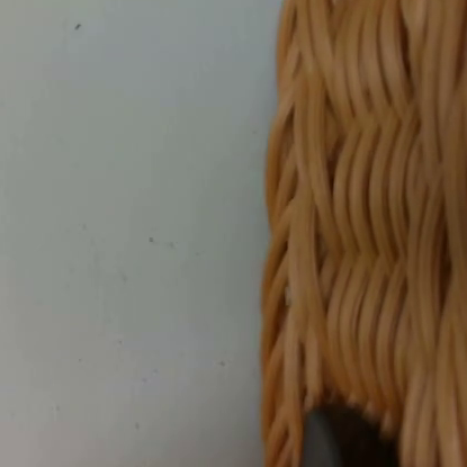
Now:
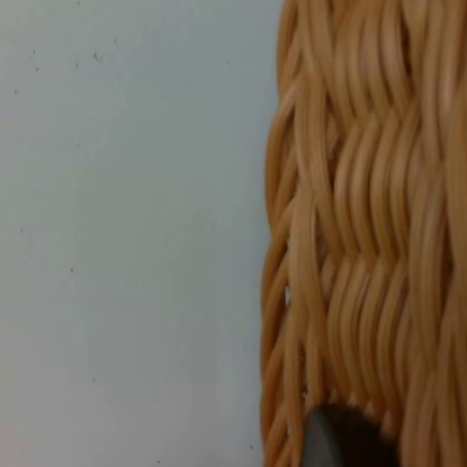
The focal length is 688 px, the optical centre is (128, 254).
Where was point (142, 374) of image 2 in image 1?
out of view
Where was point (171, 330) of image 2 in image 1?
out of view
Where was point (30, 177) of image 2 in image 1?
out of view
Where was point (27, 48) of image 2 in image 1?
out of view
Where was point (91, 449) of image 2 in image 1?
out of view
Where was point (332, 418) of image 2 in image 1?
on the gripper
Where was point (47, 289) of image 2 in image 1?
out of view
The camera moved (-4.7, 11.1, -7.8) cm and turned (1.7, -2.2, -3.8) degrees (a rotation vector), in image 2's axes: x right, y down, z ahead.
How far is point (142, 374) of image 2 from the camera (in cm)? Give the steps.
Match in image 1: out of view, so can't triangulate
Depth ≈ 23.7 cm
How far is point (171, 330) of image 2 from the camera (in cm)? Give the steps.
Match in image 1: out of view, so can't triangulate
Depth ≈ 24.3 cm
